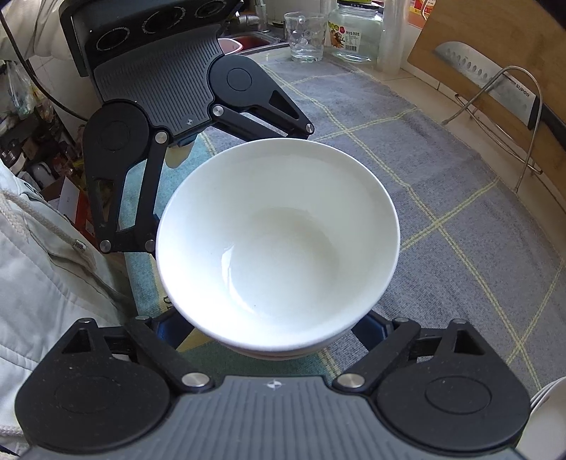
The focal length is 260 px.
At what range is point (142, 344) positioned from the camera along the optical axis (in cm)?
7.2

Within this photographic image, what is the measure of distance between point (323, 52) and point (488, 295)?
0.53 meters

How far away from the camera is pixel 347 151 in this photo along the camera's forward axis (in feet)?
0.90

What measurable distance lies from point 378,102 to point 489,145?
19.4cm

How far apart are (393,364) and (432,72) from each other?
0.43m

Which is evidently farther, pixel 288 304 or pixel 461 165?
pixel 461 165

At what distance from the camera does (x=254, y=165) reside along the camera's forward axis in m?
0.14

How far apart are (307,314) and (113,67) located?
0.18 m

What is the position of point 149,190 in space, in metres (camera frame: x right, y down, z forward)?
(-0.073, -0.029, 0.141)

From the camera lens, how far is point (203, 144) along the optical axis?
0.30m

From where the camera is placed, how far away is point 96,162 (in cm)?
12.3

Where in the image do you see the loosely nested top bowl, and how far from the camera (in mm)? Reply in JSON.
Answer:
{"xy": [278, 244], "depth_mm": 149}

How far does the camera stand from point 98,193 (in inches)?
5.07

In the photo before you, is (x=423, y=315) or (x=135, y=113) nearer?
(x=135, y=113)

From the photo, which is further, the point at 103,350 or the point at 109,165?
the point at 109,165

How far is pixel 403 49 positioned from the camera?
357 mm

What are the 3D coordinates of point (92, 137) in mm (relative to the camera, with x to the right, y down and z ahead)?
(-106, -60, 118)

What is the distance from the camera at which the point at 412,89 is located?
14.55 inches
